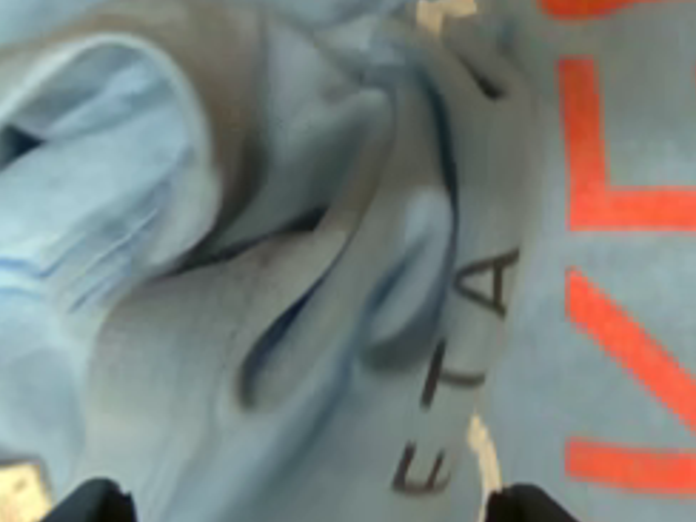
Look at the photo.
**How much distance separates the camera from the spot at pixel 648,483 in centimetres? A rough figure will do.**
16 cm

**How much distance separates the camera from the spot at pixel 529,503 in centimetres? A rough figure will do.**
9 cm

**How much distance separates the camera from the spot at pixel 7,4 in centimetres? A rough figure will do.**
19 cm

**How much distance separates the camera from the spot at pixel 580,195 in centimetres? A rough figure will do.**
15 cm

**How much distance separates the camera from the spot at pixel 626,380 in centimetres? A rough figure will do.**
16 cm

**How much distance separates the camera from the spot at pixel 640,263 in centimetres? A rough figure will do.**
15 cm

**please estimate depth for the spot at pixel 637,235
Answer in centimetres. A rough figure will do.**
15 cm

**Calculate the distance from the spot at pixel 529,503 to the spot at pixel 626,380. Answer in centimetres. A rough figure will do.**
7 cm

